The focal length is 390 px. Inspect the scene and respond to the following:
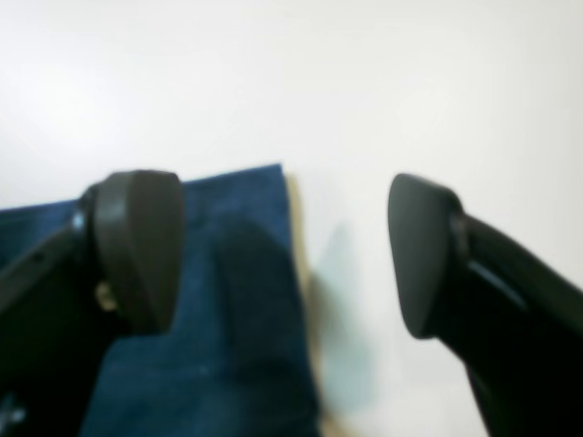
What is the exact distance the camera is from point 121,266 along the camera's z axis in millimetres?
73

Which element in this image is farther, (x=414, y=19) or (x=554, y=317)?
(x=414, y=19)

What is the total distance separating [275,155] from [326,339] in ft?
0.216

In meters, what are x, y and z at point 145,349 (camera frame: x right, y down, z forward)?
(-0.050, 0.045, 0.130)

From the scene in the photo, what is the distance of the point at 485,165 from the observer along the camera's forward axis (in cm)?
14.1

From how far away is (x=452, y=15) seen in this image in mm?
146

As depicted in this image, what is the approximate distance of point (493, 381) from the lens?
70 mm

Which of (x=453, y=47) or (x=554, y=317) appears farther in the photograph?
(x=453, y=47)

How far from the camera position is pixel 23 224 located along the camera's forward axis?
5.19 inches

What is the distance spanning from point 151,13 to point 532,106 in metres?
0.142

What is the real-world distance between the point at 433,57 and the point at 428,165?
0.040m

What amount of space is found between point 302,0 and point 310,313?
113mm

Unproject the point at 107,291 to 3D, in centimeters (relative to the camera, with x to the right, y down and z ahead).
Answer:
(-3.6, 1.4, 7.6)

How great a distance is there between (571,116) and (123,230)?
15.7cm

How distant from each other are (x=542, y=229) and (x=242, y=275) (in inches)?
4.21

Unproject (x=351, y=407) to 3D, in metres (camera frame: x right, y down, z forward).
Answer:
(0.020, 0.064, 0.130)

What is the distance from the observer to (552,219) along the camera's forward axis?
140mm

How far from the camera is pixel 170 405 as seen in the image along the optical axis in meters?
0.128

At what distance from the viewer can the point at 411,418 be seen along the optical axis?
5.13 inches

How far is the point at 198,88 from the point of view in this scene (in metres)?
0.139
